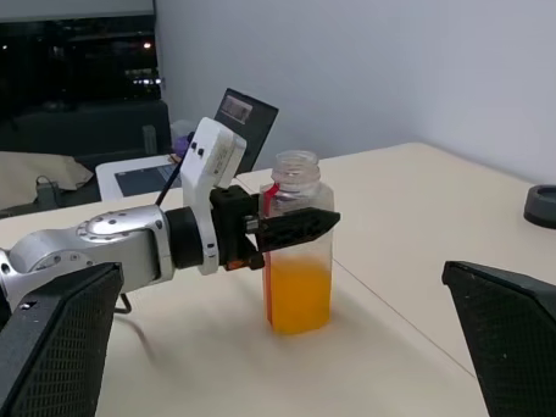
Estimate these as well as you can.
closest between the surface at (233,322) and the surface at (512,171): surface at (233,322)
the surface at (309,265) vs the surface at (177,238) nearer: surface at (177,238)
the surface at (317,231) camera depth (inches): 15.2
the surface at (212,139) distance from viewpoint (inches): 12.9
